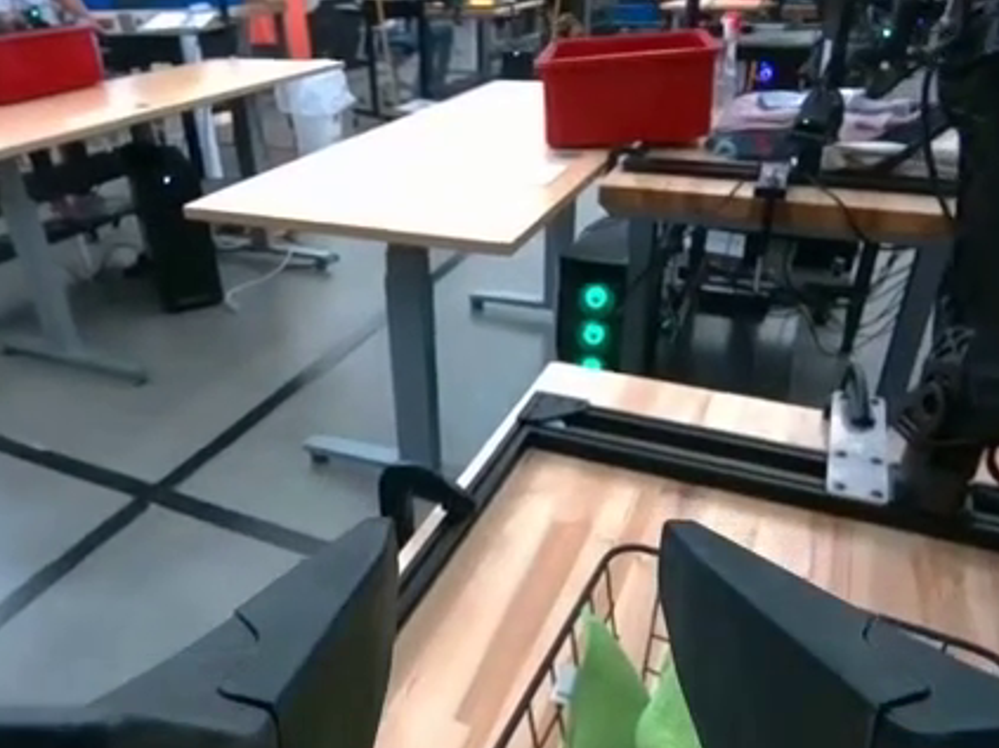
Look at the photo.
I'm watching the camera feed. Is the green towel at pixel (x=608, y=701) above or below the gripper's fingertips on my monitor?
Below.
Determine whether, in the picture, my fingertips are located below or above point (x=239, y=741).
Above.
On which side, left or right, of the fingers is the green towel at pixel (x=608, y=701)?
Right.
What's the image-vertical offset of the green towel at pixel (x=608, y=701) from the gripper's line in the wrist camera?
217 mm down.
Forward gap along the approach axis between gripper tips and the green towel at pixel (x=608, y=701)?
About 231 mm.
